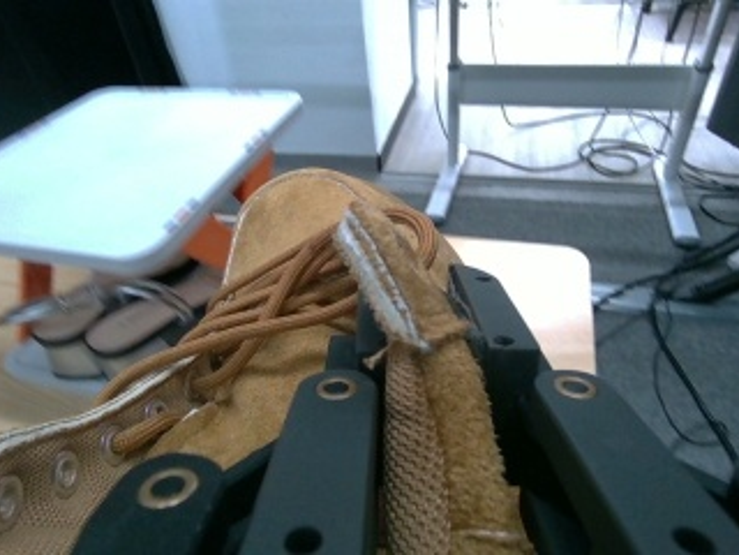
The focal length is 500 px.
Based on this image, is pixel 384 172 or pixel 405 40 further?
pixel 405 40

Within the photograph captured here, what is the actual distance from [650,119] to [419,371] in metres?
2.383

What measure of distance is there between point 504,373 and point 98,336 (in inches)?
16.25

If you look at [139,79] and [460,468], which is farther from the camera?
[139,79]

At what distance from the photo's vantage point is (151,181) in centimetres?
37.6

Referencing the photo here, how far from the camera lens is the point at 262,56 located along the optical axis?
1.734m

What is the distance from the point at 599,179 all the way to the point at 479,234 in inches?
21.29

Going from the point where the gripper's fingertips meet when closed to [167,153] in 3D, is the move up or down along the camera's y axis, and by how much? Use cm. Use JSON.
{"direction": "up", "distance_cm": 10.7}

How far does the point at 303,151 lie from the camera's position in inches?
76.84

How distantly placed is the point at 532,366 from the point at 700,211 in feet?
5.948

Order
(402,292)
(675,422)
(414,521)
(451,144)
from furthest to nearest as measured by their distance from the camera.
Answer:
(451,144)
(675,422)
(402,292)
(414,521)

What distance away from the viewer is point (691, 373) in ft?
3.700

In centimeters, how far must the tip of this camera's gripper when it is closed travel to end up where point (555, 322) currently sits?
38.0

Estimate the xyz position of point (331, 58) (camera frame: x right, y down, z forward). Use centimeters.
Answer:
(-12.6, -73.1, 167.9)

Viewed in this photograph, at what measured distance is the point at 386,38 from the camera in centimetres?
185.0

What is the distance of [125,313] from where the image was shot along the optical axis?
0.431 m

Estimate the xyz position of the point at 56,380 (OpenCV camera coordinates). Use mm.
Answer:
(-278, 91, 451)

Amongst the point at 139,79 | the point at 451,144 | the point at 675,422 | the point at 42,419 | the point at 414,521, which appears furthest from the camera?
the point at 451,144

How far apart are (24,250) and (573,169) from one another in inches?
71.15

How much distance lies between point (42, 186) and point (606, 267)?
1378 millimetres

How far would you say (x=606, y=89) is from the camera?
1.574 metres

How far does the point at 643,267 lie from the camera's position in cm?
139.3

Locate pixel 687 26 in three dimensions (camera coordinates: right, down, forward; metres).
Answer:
(1.719, -1.356, 2.646)

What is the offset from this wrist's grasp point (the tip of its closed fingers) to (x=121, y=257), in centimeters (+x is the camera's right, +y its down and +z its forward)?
(-16.1, -1.8, 19.4)

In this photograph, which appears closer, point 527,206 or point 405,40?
point 527,206

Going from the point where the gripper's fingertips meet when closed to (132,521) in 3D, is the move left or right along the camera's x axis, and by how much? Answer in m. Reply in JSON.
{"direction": "left", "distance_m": 0.036}

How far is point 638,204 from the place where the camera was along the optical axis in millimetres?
1618
